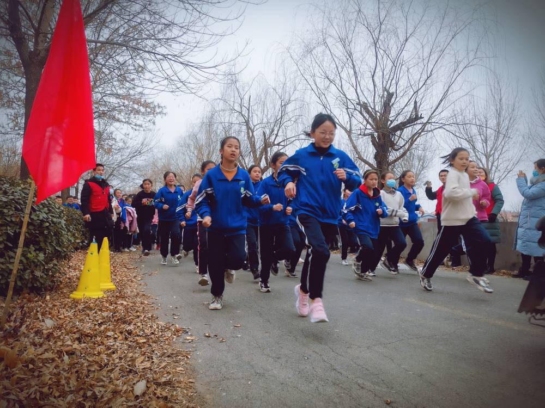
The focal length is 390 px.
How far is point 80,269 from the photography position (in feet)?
26.8

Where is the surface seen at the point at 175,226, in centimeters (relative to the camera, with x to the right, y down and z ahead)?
(-263, 60, 1061)

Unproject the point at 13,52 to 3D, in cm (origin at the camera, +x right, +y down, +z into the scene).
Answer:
(-559, -328, 845)

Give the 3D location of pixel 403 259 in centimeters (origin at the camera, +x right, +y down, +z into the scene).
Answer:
(417, 176, 1241)

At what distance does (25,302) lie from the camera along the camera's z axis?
4.53 metres

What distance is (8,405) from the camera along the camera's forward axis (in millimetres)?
2221

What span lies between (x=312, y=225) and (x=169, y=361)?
2.04 meters

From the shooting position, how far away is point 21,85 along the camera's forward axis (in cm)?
923

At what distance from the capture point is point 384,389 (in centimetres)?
275

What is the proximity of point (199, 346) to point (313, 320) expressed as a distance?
1.19 m

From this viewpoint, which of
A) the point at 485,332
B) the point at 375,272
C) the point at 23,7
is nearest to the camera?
the point at 485,332

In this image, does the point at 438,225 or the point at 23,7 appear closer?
the point at 23,7

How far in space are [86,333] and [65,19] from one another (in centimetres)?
292

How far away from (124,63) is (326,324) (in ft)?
21.1

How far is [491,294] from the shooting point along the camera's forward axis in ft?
20.3

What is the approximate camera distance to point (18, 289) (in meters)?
4.94

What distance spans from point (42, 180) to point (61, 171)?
175mm

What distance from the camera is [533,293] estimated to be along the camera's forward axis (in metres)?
3.38

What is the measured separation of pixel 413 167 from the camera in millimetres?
37656

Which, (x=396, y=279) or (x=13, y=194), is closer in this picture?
(x=13, y=194)

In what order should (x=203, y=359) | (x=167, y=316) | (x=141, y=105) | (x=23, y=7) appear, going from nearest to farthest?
(x=203, y=359) < (x=167, y=316) < (x=23, y=7) < (x=141, y=105)

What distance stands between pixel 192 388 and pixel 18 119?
11814 mm

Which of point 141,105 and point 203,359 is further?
point 141,105
